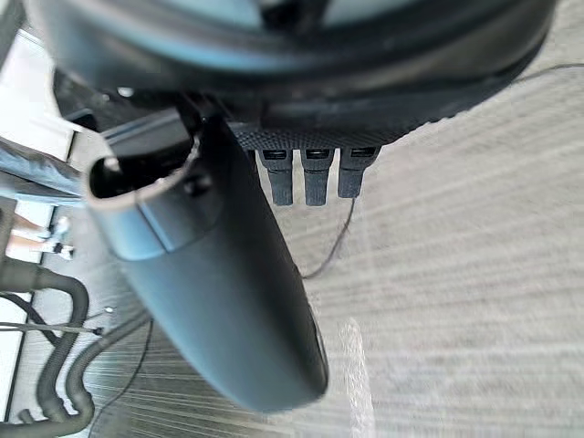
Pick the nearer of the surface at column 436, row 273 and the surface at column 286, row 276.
The surface at column 286, row 276.

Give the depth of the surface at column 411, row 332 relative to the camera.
559 mm.

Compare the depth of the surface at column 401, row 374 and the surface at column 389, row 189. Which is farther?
The surface at column 389, row 189.

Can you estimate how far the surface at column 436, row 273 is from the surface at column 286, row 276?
574 mm.

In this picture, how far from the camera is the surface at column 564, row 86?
491 mm.

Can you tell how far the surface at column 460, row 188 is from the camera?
563 mm.

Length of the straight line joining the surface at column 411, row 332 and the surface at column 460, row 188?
312 mm.

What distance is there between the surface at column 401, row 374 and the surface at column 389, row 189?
399 mm.

